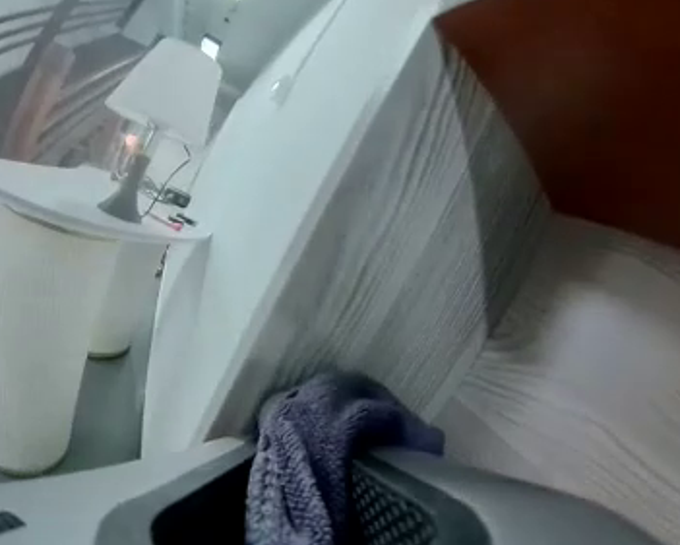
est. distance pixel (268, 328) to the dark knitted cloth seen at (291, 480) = 48 millimeters
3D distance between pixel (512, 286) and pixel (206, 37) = 3959 millimeters
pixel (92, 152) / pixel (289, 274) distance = 3823 millimeters
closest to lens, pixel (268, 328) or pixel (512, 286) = pixel (268, 328)
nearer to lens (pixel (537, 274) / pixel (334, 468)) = pixel (334, 468)
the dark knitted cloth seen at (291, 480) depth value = 76 millimeters
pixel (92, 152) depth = 2466 millimeters
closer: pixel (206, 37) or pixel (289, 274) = pixel (289, 274)
